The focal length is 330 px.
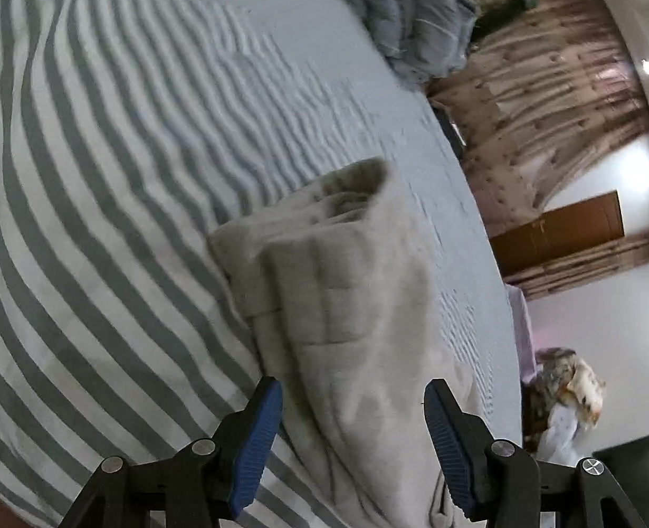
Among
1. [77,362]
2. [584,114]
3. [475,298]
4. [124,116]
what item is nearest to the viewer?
[77,362]

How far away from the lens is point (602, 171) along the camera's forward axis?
8.696ft

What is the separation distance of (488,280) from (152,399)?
39.60 inches

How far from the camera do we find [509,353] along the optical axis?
1.022m

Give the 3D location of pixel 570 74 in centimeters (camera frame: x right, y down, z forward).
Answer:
(243.9, -206.9, 222.1)

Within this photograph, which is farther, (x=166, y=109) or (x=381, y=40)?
(x=381, y=40)

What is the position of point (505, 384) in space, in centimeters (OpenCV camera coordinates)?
(49.3, 32.2, 74.9)

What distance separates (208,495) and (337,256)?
10.6 cm

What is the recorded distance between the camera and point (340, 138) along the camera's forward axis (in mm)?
311

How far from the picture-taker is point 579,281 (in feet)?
10.492

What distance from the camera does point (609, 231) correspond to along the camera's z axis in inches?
112.67

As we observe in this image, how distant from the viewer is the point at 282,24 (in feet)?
0.955

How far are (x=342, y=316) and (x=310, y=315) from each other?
1.4cm

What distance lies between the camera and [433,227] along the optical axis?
0.499m

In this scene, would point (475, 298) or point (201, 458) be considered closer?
point (201, 458)

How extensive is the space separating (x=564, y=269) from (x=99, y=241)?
14.392ft

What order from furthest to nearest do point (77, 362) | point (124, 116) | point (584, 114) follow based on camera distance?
1. point (584, 114)
2. point (124, 116)
3. point (77, 362)

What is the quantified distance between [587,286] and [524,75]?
268.7 centimetres

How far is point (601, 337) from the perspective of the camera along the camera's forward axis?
2470mm

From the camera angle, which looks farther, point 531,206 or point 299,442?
point 531,206

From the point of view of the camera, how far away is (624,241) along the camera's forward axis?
2.736m

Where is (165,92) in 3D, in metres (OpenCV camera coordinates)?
(-0.090, -0.098, 0.149)

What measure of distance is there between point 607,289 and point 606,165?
1544mm
